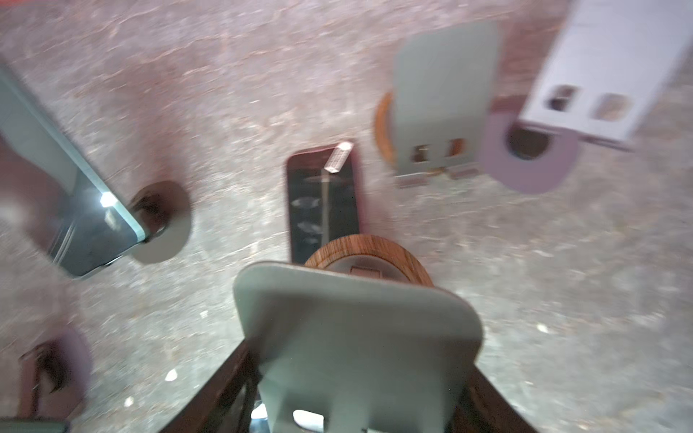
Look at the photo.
d(point [315, 198], point [567, 408]) (millimeters)	246
camera depth of point [567, 408] (millimeters)	179
point [492, 34] camera range (millimeters)	148
camera depth of point [427, 407] (millimeters)	70
closer to camera (point [527, 232] vs point [104, 384])	point [527, 232]
